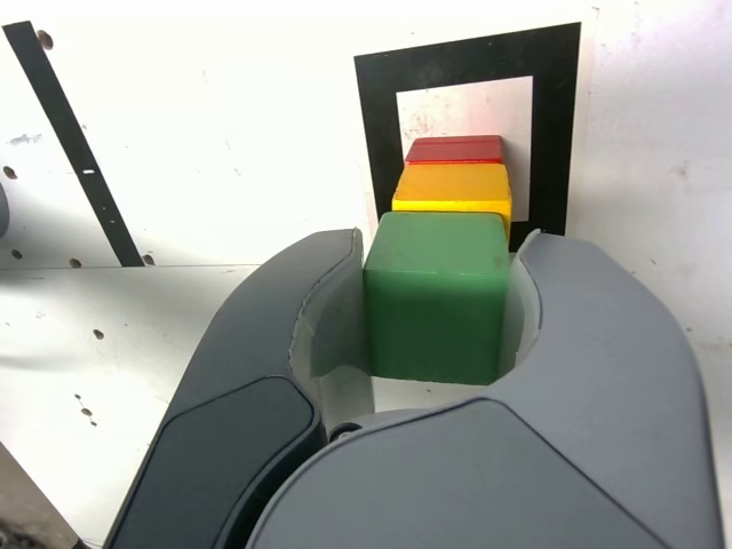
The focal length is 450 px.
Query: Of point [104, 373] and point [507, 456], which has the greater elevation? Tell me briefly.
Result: It's point [507, 456].
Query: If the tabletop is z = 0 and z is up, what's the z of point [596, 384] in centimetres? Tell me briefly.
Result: It's 17 cm up.
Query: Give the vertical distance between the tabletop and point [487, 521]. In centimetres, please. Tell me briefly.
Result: It's 19 cm up.
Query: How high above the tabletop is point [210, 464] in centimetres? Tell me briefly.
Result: Its height is 19 cm.
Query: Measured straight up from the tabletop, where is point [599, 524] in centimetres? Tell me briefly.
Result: It's 19 cm up.
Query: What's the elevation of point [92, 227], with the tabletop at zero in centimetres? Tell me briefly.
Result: Its height is 0 cm.
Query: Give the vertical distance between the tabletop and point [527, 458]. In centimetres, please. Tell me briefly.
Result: It's 19 cm up.
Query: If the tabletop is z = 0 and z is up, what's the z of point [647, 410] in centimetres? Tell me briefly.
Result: Its height is 18 cm.
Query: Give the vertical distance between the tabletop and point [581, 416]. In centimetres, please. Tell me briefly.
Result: Its height is 18 cm.
